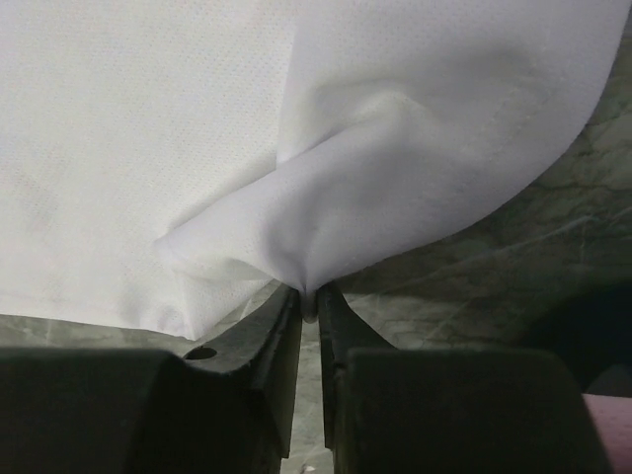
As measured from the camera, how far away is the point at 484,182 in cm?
12.2

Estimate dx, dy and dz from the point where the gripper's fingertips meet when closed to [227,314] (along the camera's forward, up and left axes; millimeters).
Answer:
(16, -15, 36)

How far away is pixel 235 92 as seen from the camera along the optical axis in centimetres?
11.3

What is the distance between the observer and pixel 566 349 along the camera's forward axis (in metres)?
0.160

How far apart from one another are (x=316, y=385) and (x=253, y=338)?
116 mm

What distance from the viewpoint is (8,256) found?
0.154m

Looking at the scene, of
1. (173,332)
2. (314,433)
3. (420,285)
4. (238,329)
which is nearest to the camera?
(238,329)

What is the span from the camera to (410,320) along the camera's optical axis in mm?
159

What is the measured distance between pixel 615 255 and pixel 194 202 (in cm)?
14.8

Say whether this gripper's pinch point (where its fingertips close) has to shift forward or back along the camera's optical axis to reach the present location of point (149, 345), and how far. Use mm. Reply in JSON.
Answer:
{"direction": "forward", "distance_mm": 32}

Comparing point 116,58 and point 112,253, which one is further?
point 112,253

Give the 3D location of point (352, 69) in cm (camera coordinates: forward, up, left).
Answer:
(10.5, 4.5, -0.8)

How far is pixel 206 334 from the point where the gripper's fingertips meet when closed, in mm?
59

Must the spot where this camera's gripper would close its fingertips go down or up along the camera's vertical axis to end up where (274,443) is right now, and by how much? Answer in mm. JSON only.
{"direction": "down", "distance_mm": 36}

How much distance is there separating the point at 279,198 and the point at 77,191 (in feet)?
0.241

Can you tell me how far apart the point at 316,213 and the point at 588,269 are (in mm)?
100

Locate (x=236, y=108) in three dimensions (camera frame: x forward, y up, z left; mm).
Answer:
(116, 38, 26)

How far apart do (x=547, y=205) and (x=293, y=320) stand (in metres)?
0.091

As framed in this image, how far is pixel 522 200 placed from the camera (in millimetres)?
125

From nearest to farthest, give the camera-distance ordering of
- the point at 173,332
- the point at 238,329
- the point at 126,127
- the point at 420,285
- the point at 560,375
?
the point at 560,375
the point at 238,329
the point at 126,127
the point at 420,285
the point at 173,332

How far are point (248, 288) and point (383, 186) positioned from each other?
6.9 cm

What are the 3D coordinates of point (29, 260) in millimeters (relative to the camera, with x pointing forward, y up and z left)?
(154, -10, 119)

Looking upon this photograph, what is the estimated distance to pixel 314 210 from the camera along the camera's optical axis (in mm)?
129

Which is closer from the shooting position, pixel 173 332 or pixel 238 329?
pixel 238 329

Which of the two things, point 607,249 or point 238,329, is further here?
point 607,249

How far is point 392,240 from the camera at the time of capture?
13.5cm

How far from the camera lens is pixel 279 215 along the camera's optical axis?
128 millimetres
